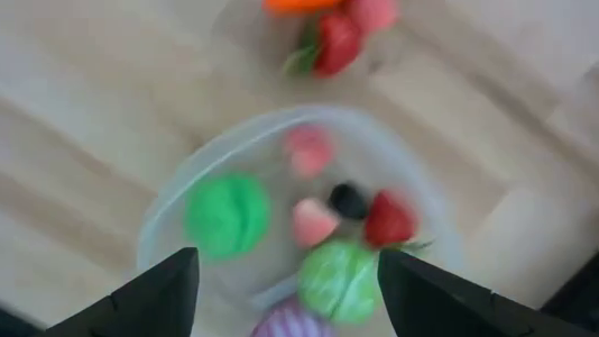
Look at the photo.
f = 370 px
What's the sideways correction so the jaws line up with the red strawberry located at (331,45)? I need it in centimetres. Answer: right by 2.4
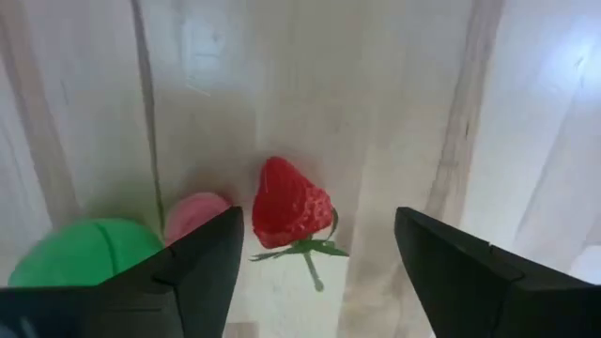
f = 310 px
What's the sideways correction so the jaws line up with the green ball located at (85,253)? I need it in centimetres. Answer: left by 7.8
